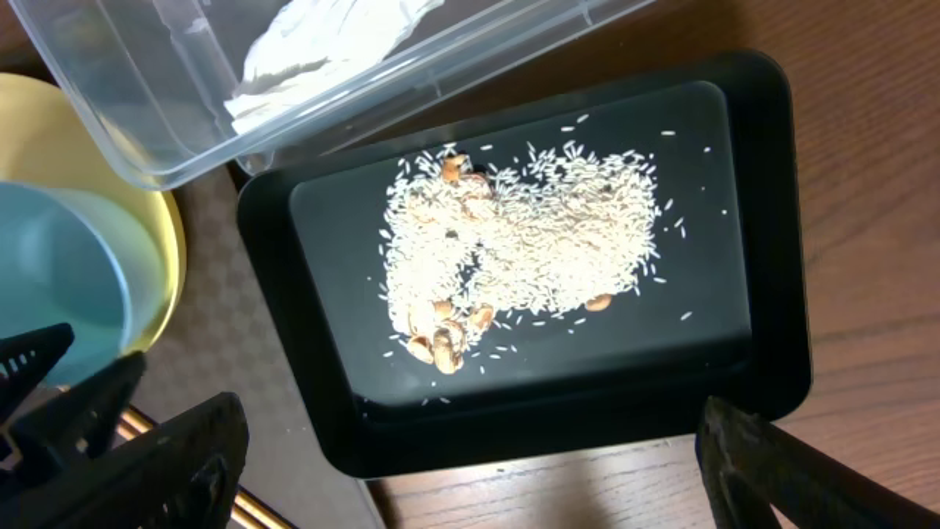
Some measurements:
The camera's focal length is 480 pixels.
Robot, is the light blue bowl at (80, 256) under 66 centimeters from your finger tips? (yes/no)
yes
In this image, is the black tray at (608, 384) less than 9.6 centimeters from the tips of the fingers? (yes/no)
no
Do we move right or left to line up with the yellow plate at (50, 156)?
left
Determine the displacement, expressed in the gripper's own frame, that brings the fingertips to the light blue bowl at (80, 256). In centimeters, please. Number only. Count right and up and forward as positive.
[-25.0, -5.2, 20.5]
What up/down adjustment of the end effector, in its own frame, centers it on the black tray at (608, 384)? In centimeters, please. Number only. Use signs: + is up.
-11.9
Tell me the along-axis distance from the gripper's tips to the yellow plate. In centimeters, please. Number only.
21.5
